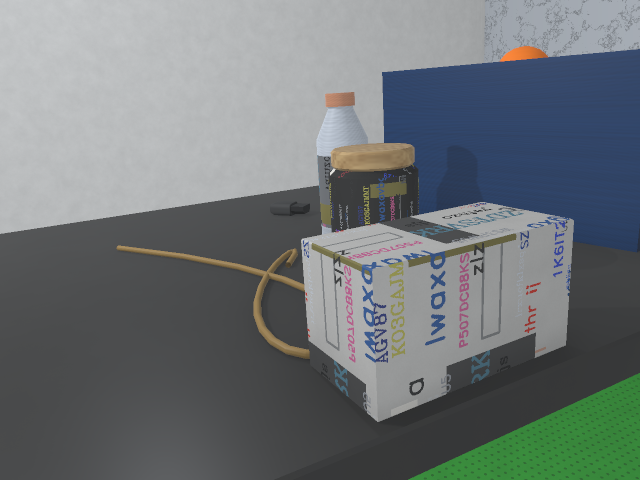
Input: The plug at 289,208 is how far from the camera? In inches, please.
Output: 27.3
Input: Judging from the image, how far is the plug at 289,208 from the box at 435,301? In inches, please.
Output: 17.7
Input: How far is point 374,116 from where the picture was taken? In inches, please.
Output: 136.0
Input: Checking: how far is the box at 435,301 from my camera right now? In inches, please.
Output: 10.2
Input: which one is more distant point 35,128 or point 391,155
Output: point 35,128
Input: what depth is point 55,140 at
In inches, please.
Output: 102.8
